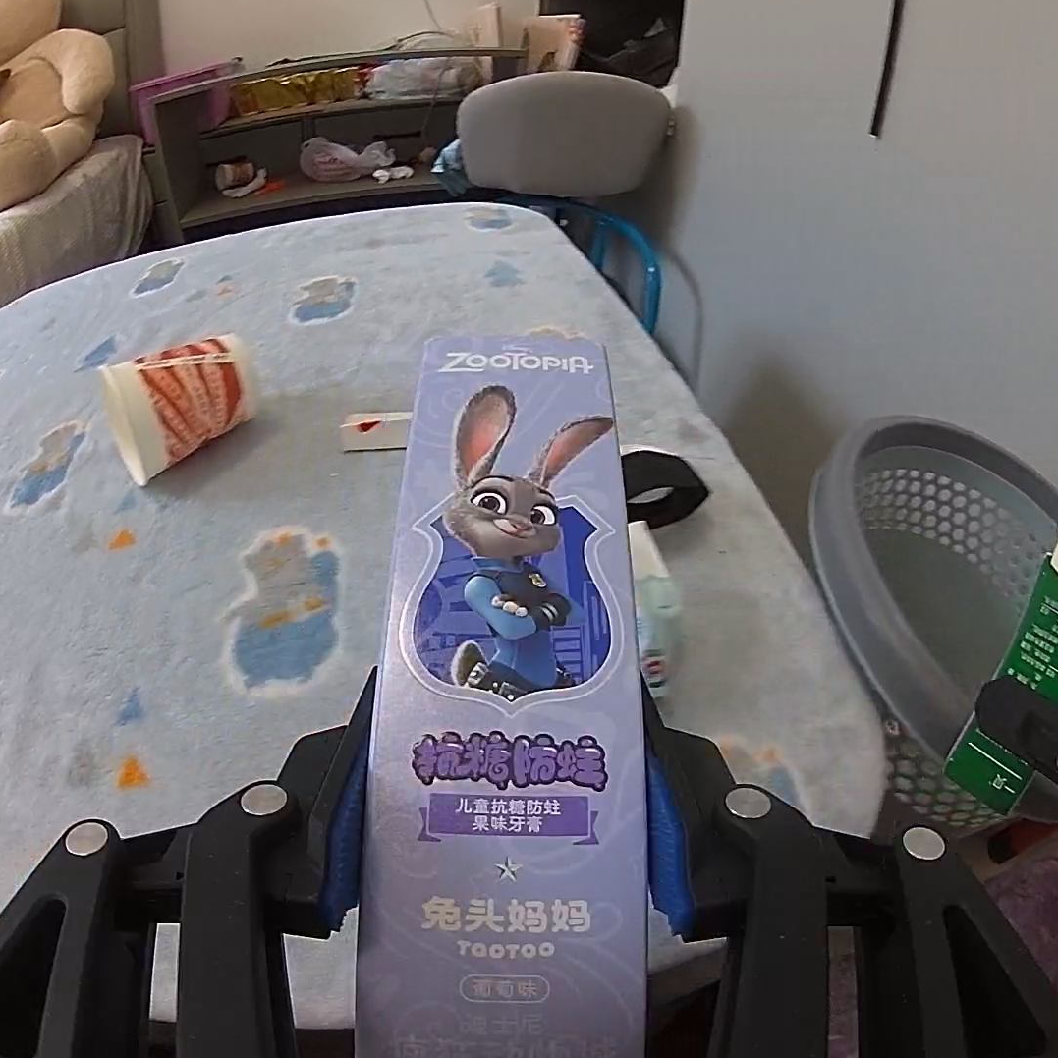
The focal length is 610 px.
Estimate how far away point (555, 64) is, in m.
1.23
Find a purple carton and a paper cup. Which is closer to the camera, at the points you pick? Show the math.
Purple carton: pixel (503, 895), depth: about 7.7 cm
Paper cup: pixel (176, 399), depth: about 27.1 cm
Depths: 7.7 < 27.1
Closer: purple carton
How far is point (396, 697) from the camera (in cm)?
9.5
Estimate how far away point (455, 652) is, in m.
0.10
